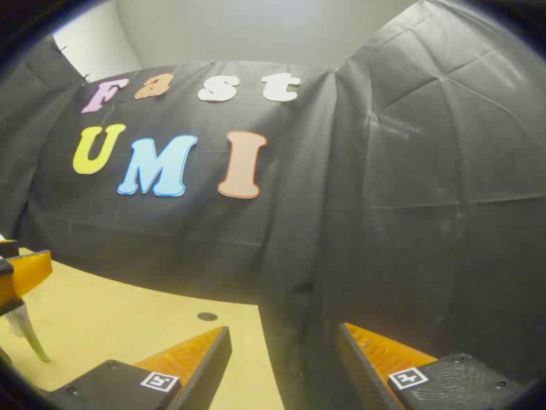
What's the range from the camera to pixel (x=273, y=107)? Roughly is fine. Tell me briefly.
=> It's 953 millimetres away.
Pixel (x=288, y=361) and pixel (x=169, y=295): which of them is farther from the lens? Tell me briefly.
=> Pixel (x=288, y=361), I'd say.
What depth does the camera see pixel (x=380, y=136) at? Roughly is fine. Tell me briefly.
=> 593 millimetres or so.
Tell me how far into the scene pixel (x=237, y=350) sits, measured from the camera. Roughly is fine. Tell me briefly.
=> It's 330 millimetres away.
